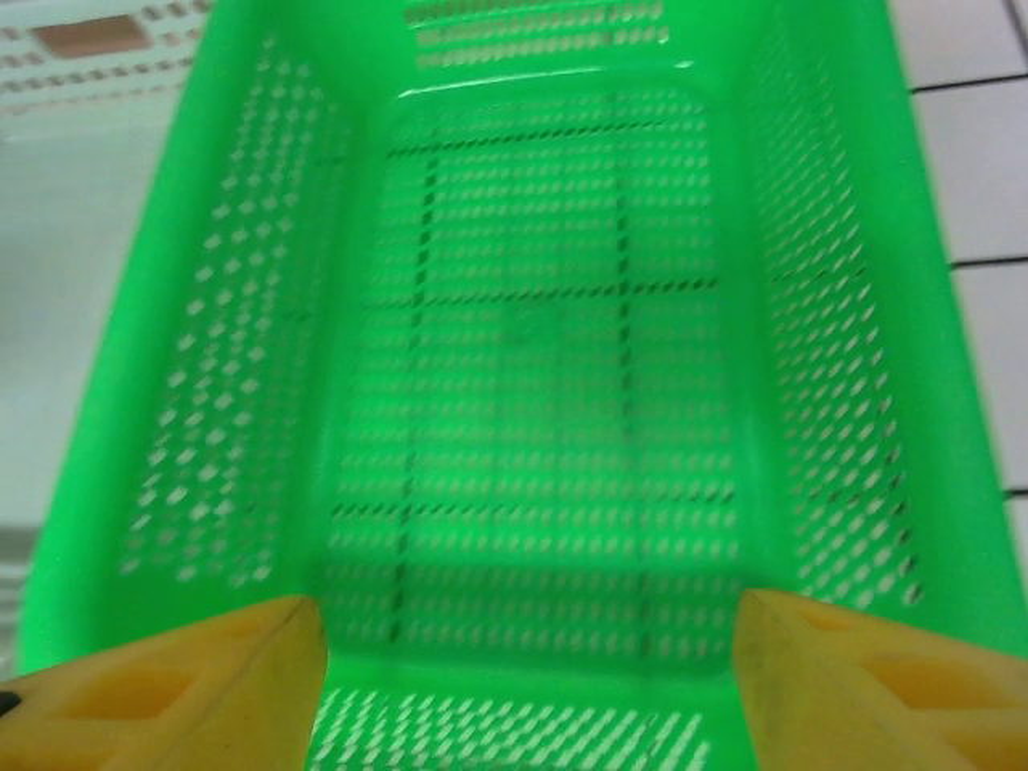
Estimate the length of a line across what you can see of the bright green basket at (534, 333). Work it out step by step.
Physical span ≈ 26.0 cm
Edges: (92, 384), (972, 384)
Span in the image = 972 - 92 = 880 px
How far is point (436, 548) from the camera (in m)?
0.265
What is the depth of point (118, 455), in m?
0.205
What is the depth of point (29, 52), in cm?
35.8
